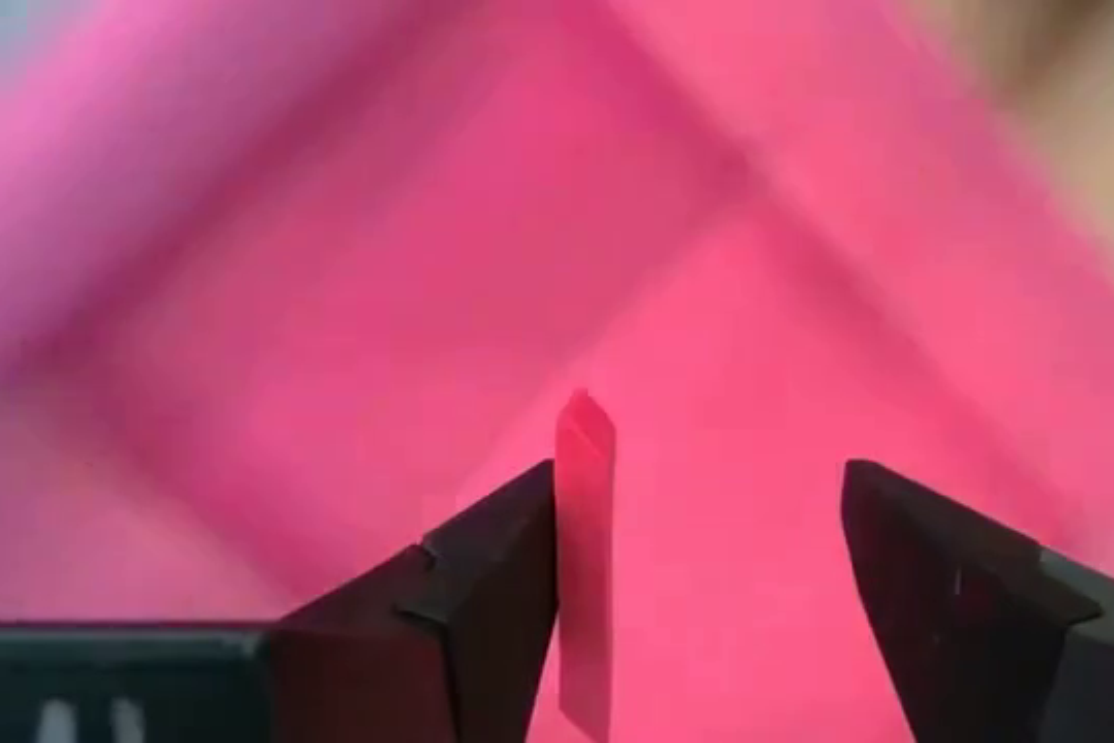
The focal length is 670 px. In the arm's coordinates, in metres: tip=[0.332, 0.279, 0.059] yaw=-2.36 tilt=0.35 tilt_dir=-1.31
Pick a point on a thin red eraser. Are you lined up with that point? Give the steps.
Thin red eraser: at (578, 564)
Where the gripper would land: (651, 437)
Gap right in the image ~ -0.023 m
Gap up in the image ~ -0.008 m
Image right, in the arm's axes = (cos(yaw), sin(yaw)) = (cos(-2.36), sin(-2.36)) = (-0.710, -0.704)
Image up, in the arm's axes = (-sin(yaw), cos(yaw)) = (0.704, -0.710)
Move = gap right * image right + gap up * image up = -0.023 * (-0.710, -0.704) + (-0.008) * (0.704, -0.710) = (0.011, 0.022) m
New position = tip + move = (0.332, 0.279) + (0.011, 0.022) = (0.343, 0.301) m
Length of the move = sqrt(0.011**2 + 0.022**2) = 0.025 m
Lined up (within 0.02 m)? 0.025 >= 0.02, so no
